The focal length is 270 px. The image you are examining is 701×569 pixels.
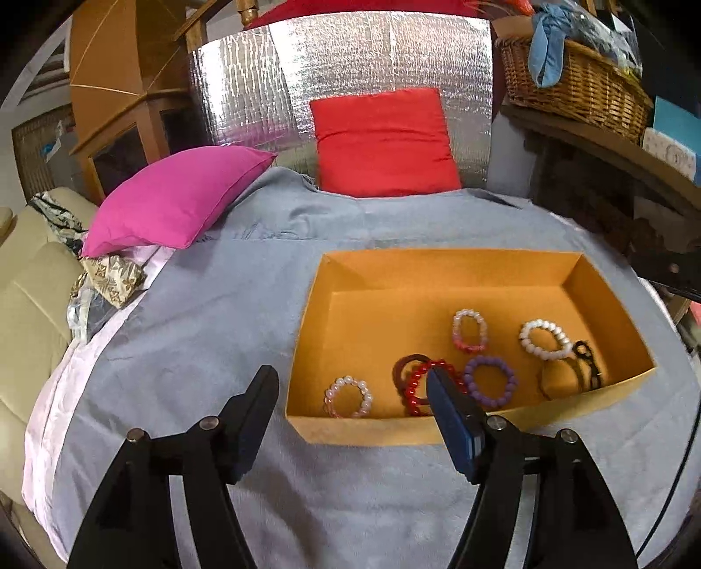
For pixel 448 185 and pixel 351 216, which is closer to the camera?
pixel 351 216

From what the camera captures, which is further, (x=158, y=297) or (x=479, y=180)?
(x=479, y=180)

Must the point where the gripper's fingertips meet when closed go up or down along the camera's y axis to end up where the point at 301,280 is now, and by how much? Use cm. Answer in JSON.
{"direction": "up", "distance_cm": 6.3}

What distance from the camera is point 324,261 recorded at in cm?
30.6

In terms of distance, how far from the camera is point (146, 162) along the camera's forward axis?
1.896 ft

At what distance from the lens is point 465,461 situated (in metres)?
0.07

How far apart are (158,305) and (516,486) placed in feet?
1.65

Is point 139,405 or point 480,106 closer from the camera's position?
point 139,405

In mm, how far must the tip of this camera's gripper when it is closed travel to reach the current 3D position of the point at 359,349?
149

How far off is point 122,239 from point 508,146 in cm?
118.5

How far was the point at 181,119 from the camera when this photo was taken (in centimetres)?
63.1

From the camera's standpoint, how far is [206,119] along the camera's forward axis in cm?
67.7

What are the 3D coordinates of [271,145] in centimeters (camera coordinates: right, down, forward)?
(-27.0, -53.3, 78.6)

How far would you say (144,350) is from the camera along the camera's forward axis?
0.30 meters

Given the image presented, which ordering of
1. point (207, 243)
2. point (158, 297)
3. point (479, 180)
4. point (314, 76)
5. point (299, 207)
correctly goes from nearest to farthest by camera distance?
point (158, 297) < point (207, 243) < point (299, 207) < point (314, 76) < point (479, 180)

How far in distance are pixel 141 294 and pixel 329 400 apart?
20.08 inches

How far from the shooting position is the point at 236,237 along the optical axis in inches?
18.46

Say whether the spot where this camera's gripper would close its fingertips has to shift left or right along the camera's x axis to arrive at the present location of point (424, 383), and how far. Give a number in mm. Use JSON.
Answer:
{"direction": "right", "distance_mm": 69}

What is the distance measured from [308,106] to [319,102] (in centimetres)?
4.5

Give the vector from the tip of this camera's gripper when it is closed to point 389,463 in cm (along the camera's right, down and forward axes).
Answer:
(3.3, 10.0, 6.0)

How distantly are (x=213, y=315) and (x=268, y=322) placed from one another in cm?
9.4

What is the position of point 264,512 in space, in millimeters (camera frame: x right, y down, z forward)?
(-71, 177, 163)

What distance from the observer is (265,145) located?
782mm

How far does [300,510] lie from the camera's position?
16.5 cm

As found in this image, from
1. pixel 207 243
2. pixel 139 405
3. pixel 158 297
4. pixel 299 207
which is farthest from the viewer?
pixel 299 207

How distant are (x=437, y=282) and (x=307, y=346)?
182 mm

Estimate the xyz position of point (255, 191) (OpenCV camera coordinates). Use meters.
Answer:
(-0.200, -0.229, 0.511)
